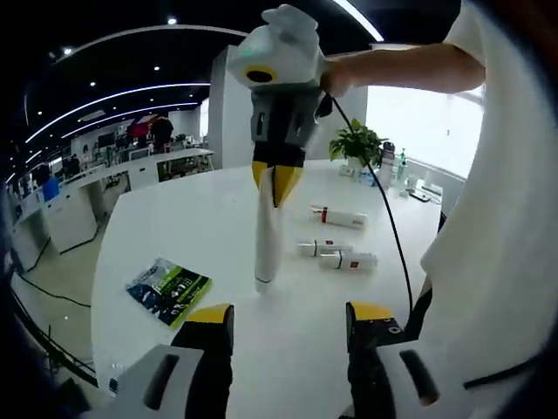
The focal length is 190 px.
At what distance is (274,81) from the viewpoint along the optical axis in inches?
4.95

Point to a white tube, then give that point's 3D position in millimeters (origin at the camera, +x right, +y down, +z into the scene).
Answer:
(267, 249), at (-24, 33, 217)

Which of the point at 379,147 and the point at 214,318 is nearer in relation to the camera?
the point at 214,318

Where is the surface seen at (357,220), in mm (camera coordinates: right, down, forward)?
(197, -3, 490)

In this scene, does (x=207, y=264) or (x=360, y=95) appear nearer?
(x=207, y=264)

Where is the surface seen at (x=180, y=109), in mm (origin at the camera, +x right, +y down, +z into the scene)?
(-3641, -3787, 4594)

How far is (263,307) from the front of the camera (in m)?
0.26

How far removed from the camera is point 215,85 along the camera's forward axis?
218.0 centimetres

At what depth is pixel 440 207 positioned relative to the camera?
30.42 inches

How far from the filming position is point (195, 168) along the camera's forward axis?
312.2cm

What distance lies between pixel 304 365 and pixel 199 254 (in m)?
0.30

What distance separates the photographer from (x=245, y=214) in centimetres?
54.1

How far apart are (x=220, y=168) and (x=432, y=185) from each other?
109.63 inches

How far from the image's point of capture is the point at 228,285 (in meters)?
0.29

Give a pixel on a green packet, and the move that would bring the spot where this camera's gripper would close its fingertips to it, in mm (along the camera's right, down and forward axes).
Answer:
(166,290), offset (-208, 69, 131)

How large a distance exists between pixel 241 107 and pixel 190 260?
2.77m

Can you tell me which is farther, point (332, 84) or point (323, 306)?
point (323, 306)

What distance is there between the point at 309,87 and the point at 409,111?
8.442ft

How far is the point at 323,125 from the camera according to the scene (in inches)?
103.75
